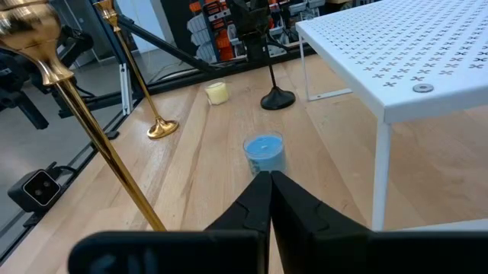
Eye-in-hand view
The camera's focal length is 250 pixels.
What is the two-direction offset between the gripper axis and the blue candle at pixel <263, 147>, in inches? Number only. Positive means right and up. [0.5, -2.5]
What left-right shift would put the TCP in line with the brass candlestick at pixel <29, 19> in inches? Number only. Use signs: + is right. -4.6
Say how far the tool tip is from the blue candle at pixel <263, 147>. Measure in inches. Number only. 7.9
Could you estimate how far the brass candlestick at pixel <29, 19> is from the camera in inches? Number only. 4.8
